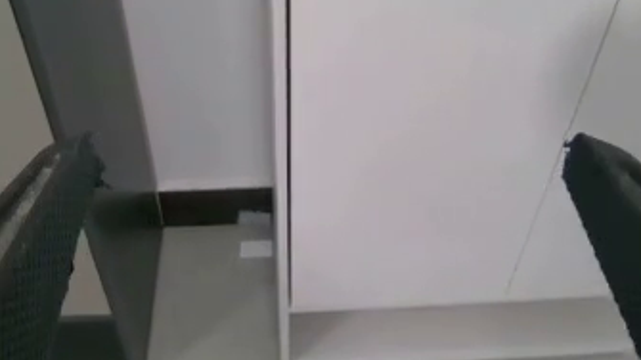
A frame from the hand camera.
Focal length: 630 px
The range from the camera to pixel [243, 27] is 71.7 centimeters.
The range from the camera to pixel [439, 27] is 48.4 centimeters.
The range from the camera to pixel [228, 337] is 83.3 centimeters.
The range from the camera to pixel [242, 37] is 72.5 centimeters.
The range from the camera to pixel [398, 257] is 65.9 centimeters.
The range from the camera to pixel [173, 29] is 70.6 centimeters.
